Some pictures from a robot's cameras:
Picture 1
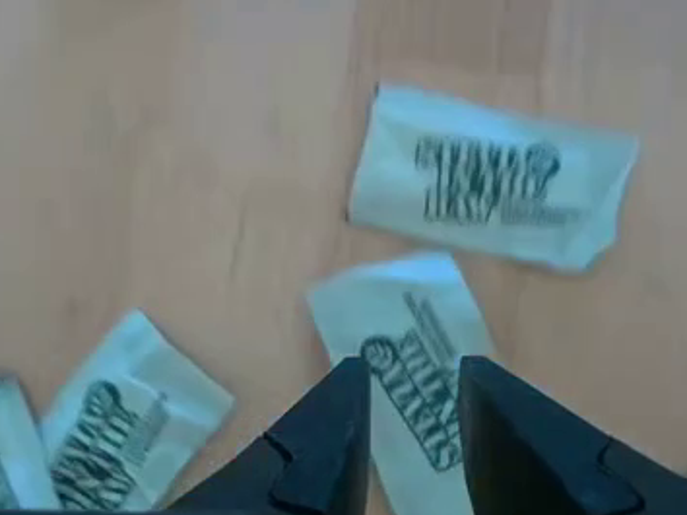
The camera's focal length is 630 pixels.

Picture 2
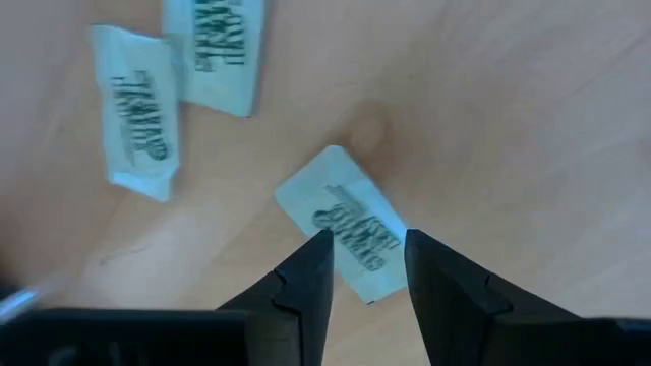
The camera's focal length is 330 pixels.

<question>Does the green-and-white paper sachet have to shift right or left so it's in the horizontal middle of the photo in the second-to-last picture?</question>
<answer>Left.</answer>
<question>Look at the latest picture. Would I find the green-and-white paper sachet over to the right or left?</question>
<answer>Left.</answer>
